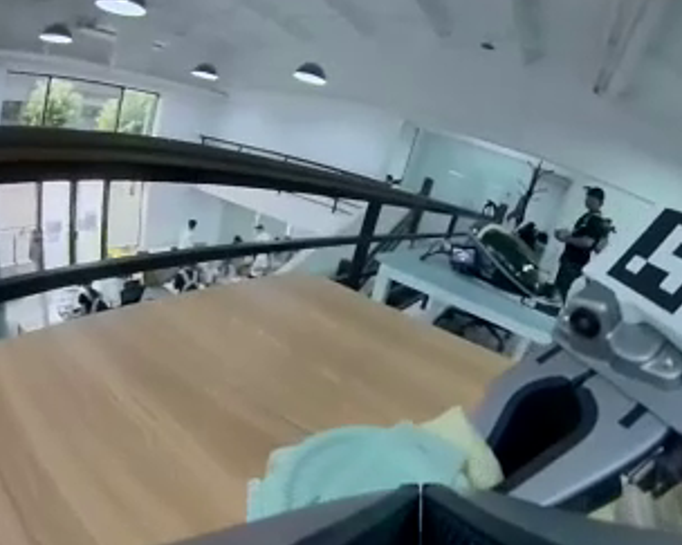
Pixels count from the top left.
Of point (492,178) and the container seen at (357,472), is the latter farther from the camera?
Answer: No
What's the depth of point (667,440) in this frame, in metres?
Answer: 0.088
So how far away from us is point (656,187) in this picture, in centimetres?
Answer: 362.5
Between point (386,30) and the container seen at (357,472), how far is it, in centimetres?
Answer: 627.2
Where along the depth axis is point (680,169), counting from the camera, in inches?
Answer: 131.9
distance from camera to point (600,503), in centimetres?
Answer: 10.1
